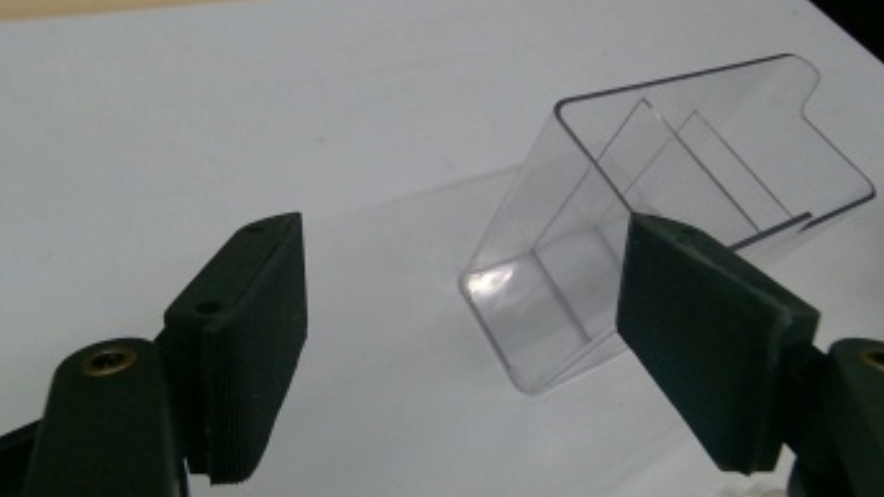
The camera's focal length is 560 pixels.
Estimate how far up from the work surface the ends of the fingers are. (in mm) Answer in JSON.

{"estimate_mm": 113}

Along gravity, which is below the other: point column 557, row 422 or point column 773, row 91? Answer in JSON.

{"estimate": "point column 557, row 422"}

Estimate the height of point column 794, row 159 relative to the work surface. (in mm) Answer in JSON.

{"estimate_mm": 77}

